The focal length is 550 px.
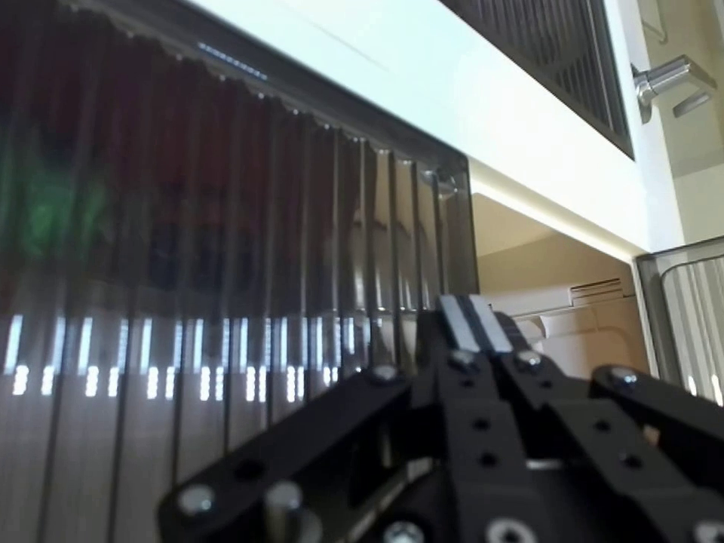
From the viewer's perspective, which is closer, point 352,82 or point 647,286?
point 352,82

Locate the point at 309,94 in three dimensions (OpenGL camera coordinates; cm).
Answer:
(-1.6, 5.3, -16.7)

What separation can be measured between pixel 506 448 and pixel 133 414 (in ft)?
0.27

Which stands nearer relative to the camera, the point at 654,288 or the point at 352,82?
the point at 352,82

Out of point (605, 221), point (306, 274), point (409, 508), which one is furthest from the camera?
point (605, 221)

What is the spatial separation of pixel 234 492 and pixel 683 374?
0.31 meters

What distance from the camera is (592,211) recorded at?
11.16 inches

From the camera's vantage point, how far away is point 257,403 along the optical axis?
143mm

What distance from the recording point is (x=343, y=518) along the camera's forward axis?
0.354 ft

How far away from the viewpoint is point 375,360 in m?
0.17

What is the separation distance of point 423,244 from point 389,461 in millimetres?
84

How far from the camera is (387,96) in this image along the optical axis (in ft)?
0.61

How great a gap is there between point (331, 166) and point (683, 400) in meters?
0.11

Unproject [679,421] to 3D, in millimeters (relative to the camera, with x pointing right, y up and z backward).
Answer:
(62, -29, -109)

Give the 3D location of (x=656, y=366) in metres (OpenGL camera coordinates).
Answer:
(0.171, -0.055, -0.323)

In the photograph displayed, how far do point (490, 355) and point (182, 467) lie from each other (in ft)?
0.26

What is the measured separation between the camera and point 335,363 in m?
0.16

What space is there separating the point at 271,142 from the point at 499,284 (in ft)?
0.99

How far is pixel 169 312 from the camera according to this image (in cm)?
13.3

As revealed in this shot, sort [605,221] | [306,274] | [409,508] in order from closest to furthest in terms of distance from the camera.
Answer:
[409,508] < [306,274] < [605,221]

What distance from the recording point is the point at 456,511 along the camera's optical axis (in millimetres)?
80

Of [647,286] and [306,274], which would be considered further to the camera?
[647,286]

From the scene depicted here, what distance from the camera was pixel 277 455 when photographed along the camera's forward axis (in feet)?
0.31
